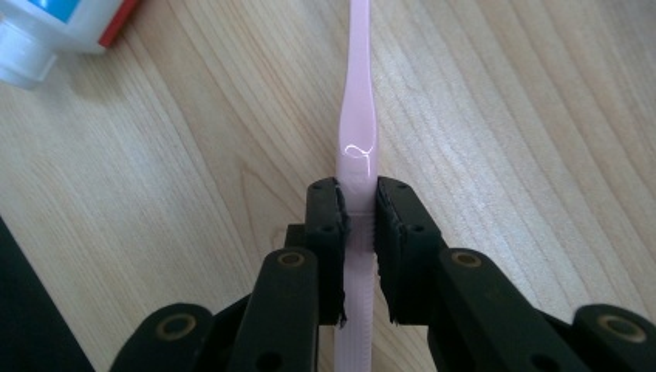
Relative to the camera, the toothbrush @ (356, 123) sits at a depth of 0.098 m.
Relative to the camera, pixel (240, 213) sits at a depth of 0.136 m.
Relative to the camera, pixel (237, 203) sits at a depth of 0.136 m.
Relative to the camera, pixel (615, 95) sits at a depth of 0.128 m.
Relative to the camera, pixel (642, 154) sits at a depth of 0.129 m.
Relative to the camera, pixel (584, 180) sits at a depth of 0.130 m.
